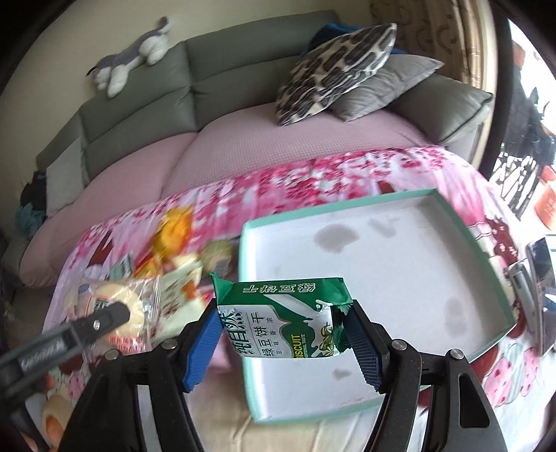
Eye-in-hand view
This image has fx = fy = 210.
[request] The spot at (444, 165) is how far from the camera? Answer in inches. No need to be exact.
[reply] About 13 inches
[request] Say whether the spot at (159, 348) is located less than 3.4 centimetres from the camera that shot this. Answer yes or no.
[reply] No
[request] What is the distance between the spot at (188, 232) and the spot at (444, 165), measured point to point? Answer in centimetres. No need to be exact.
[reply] About 50 centimetres
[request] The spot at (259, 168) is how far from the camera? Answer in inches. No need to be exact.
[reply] About 17 inches
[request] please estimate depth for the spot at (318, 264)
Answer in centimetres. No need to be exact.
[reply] About 24 centimetres
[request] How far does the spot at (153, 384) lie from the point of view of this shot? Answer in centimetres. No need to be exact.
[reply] About 5 centimetres
